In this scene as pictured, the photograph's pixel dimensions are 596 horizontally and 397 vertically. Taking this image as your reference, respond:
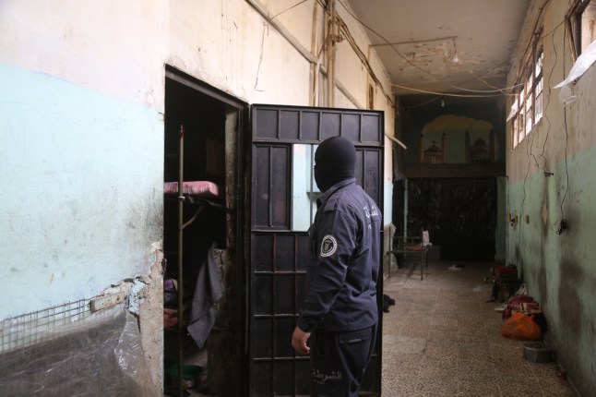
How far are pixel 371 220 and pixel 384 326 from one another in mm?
3167

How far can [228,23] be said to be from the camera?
2.71 m

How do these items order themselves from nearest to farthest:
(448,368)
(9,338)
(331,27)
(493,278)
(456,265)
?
1. (9,338)
2. (448,368)
3. (331,27)
4. (493,278)
5. (456,265)

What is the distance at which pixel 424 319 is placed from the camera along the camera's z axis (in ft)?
17.3

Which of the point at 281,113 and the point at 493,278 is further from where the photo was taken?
the point at 493,278

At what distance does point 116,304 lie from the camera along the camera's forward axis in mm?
1855

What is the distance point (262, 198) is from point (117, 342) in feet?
4.80

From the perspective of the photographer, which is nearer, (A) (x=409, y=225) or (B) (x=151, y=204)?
(B) (x=151, y=204)

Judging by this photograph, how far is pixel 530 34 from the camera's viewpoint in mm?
5750

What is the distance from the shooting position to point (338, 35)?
4789 millimetres

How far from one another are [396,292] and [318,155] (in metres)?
5.25

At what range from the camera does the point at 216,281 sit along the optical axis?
300 centimetres

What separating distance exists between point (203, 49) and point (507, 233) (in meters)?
8.20

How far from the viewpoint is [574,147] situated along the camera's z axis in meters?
3.39

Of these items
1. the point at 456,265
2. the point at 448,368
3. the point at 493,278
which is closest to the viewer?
the point at 448,368

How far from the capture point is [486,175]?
419 inches

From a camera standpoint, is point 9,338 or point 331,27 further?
point 331,27

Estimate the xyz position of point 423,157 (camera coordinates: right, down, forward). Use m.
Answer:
(3.51, -1.15, 12.11)

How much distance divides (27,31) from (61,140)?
369 mm

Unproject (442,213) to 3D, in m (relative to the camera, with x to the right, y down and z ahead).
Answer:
(3.75, 0.40, 11.21)

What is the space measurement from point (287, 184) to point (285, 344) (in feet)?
3.72

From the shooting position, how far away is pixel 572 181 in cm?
344

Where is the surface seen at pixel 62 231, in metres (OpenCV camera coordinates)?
(-0.86, 0.12, 1.58)
